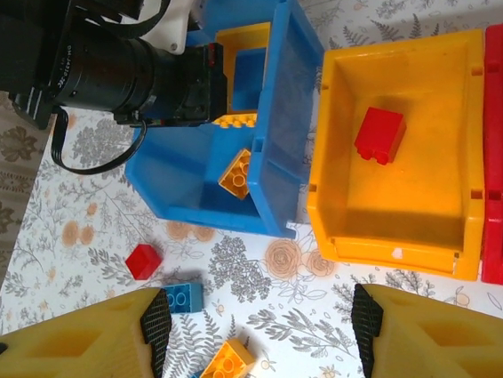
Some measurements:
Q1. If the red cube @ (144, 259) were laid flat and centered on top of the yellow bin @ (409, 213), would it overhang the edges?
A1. no

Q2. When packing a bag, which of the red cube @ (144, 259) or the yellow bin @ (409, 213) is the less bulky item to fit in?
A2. the red cube

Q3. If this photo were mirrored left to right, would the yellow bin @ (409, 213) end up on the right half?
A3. no

